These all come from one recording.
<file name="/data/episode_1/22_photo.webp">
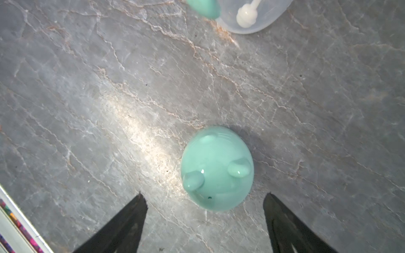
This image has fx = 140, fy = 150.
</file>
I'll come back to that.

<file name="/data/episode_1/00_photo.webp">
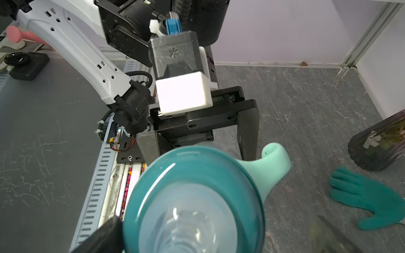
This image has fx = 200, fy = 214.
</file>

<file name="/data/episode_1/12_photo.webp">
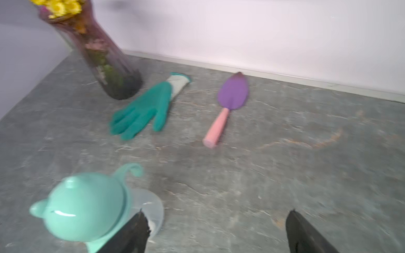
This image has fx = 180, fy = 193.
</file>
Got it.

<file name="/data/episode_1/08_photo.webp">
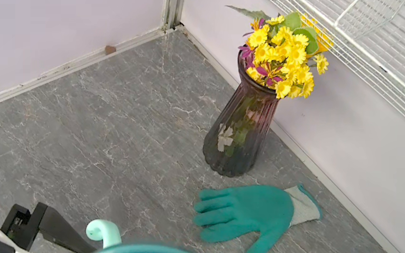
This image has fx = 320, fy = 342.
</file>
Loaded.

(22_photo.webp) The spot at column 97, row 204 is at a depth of 16 centimeters.
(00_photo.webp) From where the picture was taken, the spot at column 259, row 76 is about 67 centimeters away.
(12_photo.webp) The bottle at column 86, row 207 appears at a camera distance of 19 centimeters.
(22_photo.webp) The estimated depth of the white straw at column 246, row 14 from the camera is 13 centimeters.
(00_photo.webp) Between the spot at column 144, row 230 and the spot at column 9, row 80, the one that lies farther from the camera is the spot at column 9, row 80.
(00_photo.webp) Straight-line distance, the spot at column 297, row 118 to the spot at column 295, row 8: 32 centimeters.
